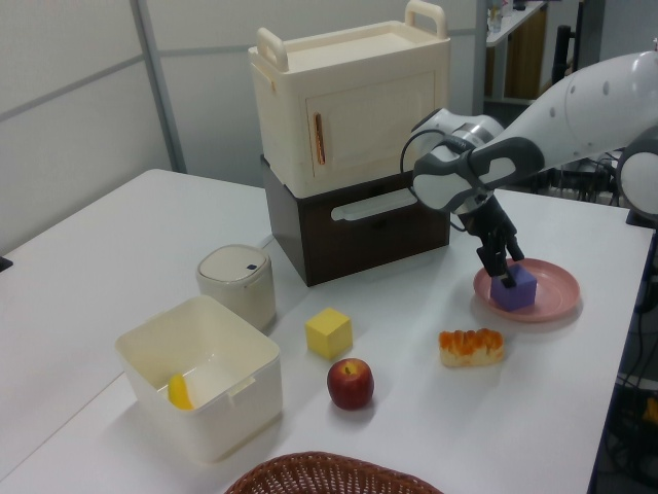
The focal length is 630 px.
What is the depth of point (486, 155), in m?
0.868
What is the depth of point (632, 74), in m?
0.698
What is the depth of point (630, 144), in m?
0.670
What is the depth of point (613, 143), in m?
0.755
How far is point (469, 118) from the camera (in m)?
1.028
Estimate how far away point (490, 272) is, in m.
1.127
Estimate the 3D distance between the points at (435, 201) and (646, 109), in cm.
35.5
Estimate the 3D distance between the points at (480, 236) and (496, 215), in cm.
4.6
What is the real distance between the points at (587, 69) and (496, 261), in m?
0.423
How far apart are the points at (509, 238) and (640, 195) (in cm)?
53.8
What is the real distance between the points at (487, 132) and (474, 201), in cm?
14.7
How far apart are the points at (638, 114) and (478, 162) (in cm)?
23.0
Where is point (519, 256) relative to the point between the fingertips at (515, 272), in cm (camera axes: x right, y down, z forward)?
1.7, -2.9, 2.9
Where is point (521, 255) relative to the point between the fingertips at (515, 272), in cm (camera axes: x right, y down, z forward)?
2.0, -3.1, 2.6
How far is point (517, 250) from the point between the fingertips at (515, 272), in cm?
4.8
